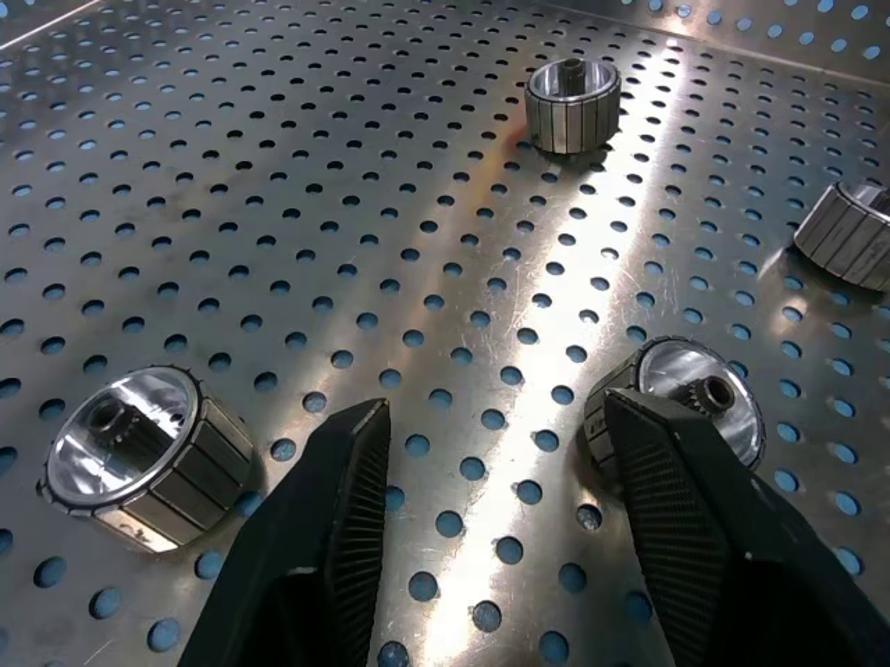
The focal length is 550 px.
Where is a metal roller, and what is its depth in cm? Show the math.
Position in the image: (573, 96)
Opposite edges: (572, 59), (572, 152)
Apparent span = 152 - 59 = 93 px
Physical span ~ 3.6 cm
Depth = focal length * physical span / apparent span = 550 * 3.6 / 93 = 21.3 cm
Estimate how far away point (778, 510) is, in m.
0.067
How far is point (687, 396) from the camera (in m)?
0.113
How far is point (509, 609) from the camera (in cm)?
11.0
